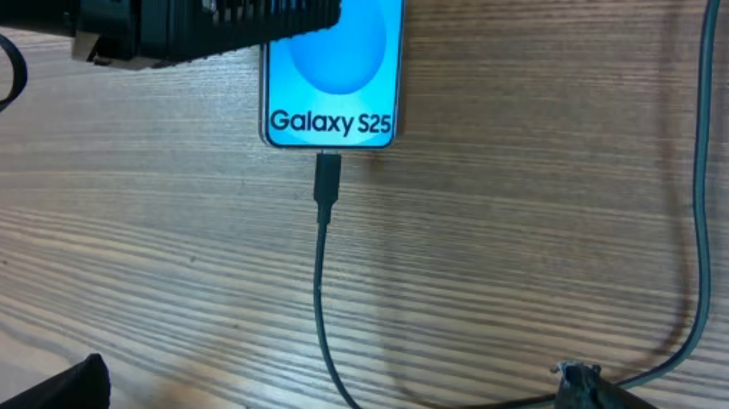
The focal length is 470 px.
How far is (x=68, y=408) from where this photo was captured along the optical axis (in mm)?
76

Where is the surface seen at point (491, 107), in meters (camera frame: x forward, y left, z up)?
(0.228, -0.061, 0.046)

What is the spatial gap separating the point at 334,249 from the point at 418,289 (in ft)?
0.173

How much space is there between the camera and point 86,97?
12.09 inches

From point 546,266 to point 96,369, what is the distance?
0.204 m

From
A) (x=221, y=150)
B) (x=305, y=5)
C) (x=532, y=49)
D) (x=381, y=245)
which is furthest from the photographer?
(x=221, y=150)

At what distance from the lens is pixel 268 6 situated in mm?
179

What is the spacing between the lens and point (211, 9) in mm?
158

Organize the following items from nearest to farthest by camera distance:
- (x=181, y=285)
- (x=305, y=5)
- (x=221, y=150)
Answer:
(x=305, y=5)
(x=221, y=150)
(x=181, y=285)

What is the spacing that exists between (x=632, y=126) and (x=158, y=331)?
0.317 metres

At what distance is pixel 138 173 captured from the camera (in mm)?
304

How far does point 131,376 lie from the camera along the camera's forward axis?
0.345 m

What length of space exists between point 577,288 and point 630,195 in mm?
50

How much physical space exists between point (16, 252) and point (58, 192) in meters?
0.081

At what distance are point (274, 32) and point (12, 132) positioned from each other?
27.9cm

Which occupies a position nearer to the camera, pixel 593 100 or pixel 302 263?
pixel 593 100

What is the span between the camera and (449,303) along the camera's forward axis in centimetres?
25.3

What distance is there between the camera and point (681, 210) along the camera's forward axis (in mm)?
211

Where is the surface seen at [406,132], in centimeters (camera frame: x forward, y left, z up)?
(24.3, -2.1, 3.7)

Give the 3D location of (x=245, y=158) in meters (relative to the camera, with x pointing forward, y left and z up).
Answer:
(0.276, 0.072, 0.028)

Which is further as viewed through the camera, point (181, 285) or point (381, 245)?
point (181, 285)

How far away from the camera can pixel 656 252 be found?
8.56 inches

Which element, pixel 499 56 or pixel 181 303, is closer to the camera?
pixel 499 56
